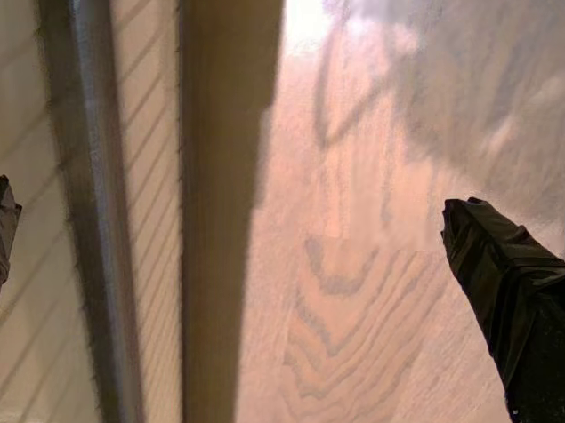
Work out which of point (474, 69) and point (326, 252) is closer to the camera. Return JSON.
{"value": "point (474, 69)"}

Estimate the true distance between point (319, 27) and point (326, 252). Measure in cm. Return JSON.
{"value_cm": 20.5}

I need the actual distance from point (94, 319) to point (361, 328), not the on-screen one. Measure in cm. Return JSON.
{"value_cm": 41.3}

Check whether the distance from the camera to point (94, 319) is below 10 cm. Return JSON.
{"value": false}

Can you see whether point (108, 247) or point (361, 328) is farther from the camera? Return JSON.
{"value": "point (361, 328)"}

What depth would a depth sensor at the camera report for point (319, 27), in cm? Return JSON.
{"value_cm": 41.3}

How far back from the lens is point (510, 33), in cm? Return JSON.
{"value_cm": 41.0}

